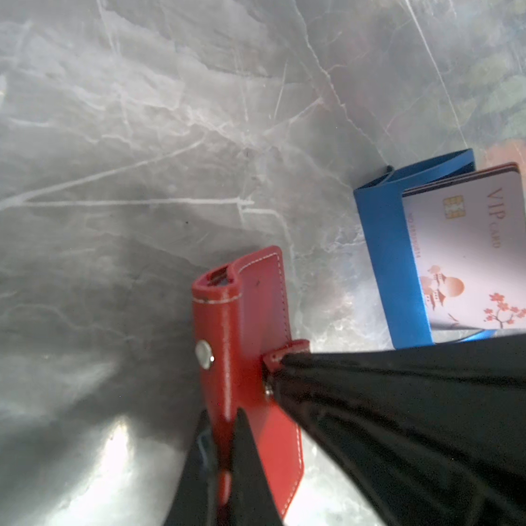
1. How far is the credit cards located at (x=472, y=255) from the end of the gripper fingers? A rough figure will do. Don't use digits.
Sixteen centimetres.
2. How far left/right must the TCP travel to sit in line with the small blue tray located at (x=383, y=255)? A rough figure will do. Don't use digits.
Nine centimetres to the right.
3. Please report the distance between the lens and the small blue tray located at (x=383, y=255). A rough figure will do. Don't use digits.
Nineteen centimetres.
